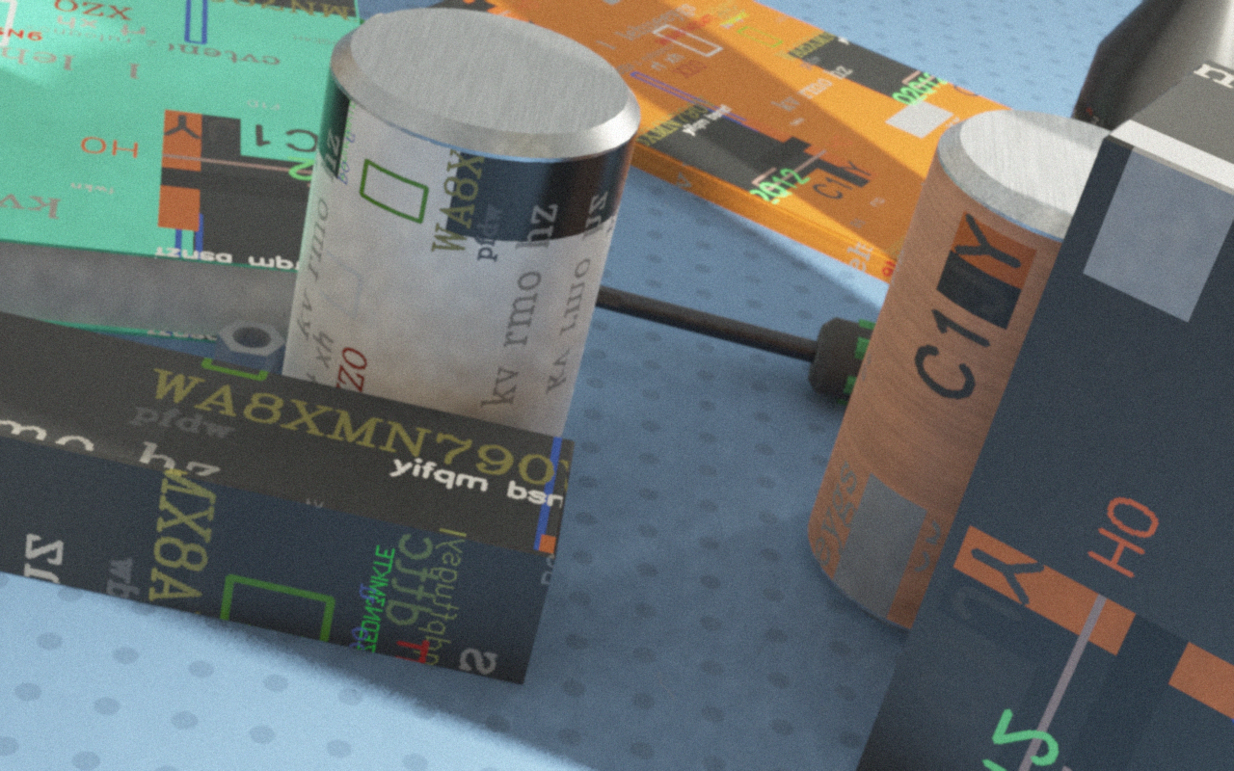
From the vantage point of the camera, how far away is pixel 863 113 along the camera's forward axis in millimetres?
744

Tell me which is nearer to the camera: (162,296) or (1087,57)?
(162,296)

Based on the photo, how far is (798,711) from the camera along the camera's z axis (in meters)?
0.454

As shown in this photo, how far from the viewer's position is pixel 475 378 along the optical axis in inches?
17.97

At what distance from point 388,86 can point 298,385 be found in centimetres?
7.4

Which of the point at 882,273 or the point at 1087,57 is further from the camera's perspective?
the point at 1087,57

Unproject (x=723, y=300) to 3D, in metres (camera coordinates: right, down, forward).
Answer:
(0.034, -0.027, 0.614)

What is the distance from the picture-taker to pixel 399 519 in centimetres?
41.9

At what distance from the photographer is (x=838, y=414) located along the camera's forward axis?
1.872 feet

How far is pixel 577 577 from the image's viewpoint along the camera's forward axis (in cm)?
47.8

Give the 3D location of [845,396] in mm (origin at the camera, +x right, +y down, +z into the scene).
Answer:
(67, 3, 568)

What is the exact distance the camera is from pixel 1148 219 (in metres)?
0.351

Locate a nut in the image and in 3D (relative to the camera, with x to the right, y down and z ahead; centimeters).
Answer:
(251, 346), at (-10.0, -1.1, 52.8)

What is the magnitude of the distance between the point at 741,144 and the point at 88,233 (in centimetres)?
26.4

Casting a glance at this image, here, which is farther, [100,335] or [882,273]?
[882,273]

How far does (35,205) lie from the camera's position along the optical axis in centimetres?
51.9

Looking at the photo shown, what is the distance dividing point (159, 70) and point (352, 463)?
22.3 centimetres

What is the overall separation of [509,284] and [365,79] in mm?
57
